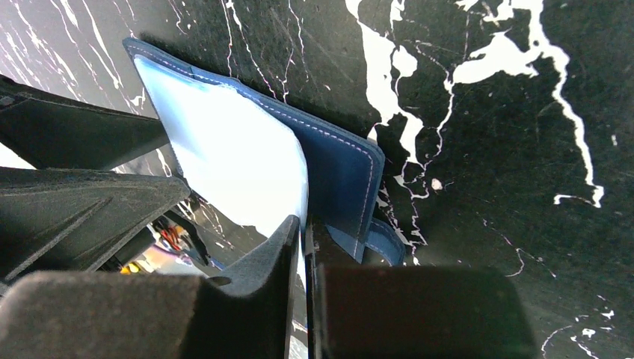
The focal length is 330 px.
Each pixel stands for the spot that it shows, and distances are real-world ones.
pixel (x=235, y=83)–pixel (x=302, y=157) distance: 46mm
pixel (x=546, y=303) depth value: 114mm
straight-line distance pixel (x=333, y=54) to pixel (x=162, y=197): 114mm
